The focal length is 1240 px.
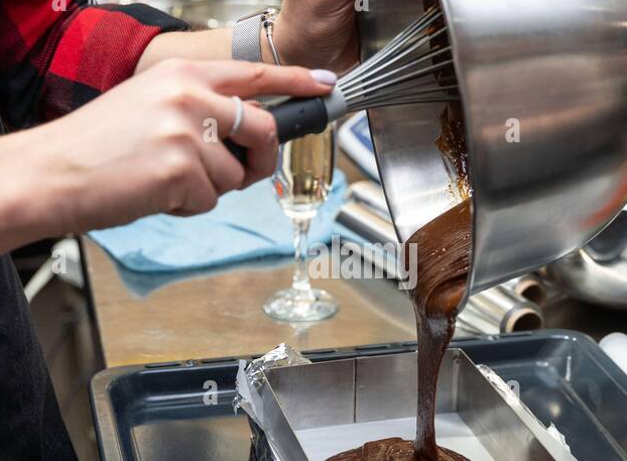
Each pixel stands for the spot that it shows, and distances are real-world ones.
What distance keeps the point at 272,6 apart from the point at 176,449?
121cm

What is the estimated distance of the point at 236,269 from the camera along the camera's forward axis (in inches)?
63.6

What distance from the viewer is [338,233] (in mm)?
1665

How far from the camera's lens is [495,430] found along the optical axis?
1121 mm

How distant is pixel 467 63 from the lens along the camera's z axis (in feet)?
2.60

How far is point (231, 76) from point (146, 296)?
73 cm

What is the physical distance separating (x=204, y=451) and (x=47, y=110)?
1.19ft

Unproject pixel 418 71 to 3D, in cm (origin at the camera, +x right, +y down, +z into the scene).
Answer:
(8, -12, 96)

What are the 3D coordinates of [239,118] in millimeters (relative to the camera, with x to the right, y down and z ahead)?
(-49, -74, 834)

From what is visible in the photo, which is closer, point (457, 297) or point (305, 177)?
point (457, 297)

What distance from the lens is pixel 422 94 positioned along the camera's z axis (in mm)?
994

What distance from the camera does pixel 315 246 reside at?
165 cm

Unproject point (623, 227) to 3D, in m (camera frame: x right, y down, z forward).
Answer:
(0.33, 0.00, 1.33)

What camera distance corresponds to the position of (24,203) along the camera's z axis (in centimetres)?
77

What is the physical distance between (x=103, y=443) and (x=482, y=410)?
1.16 ft

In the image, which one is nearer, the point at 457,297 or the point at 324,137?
the point at 457,297

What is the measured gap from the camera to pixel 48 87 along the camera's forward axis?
1.21 m

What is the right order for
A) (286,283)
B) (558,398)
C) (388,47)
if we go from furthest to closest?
(286,283), (558,398), (388,47)

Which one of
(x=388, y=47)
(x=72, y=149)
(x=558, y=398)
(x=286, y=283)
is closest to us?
(x=72, y=149)

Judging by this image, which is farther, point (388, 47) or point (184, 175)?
point (388, 47)

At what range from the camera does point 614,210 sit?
936 millimetres

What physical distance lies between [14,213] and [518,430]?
508 mm

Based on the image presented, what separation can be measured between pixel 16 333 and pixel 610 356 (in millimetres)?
599
